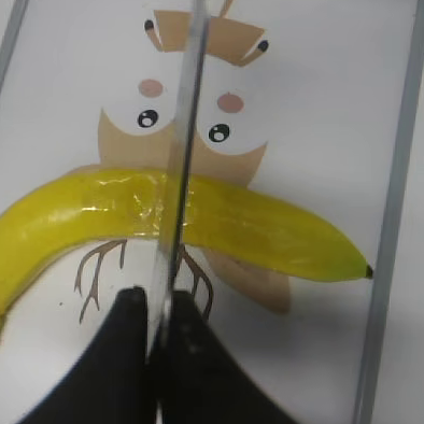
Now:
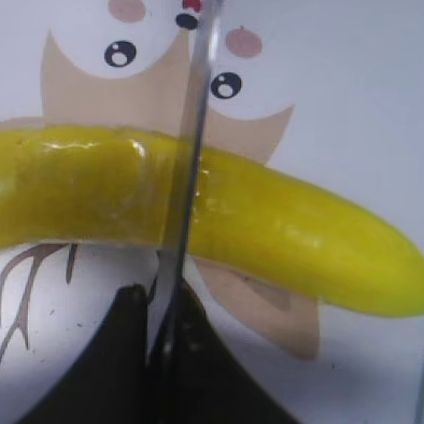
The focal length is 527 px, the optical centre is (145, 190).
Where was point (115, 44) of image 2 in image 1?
[144, 113]
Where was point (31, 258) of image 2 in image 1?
[98, 253]
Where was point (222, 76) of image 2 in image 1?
[216, 127]
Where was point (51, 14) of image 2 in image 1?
[102, 97]
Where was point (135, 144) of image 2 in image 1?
[151, 179]
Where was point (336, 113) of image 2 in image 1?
[296, 146]
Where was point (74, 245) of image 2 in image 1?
[123, 243]
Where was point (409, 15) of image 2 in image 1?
[348, 73]
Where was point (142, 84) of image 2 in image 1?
[163, 136]
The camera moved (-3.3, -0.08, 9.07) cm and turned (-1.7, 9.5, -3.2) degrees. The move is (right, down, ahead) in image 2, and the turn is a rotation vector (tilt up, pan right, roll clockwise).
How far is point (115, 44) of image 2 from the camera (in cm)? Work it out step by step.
Same point in image 1: (144, 113)
Lens distortion: small
With the camera's turn undone = (144, 113) rotated by (1.7, -9.5, 3.2) degrees = (60, 93)
Parallax in x = 60 − 115 = -55 px
Pixels from centre = 60 − 145 = -85 px
Depth = (focal length × move right − pixels from centre × move ahead) ÷ parallax = (527 × (-3.3) − (-85) × 9.07) ÷ (-55) = (-1739.1 − (-770.95)) ÷ (-55) = -968.15 ÷ (-55) = 17.6 cm
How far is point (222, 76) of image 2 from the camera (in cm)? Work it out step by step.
Same point in image 1: (216, 127)
Lens distortion: small
With the camera's turn undone = (216, 127) rotated by (1.7, -9.5, 3.2) degrees = (132, 113)
Parallax in x = 132 − 222 = -90 px
Pixels from centre = 132 − 145 = -13 px
Depth = (focal length × move right − pixels from centre × move ahead) ÷ parallax = (527 × (-3.3) − (-13) × 9.07) ÷ (-90) = (-1739.1 − (-117.91)) ÷ (-90) = -1621.19 ÷ (-90) = 18.0 cm
